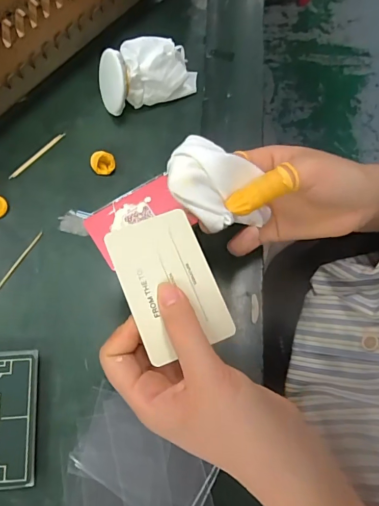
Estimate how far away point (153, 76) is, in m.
0.330
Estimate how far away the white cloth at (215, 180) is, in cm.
26.0
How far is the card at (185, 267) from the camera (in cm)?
23.2
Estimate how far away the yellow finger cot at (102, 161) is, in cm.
33.9
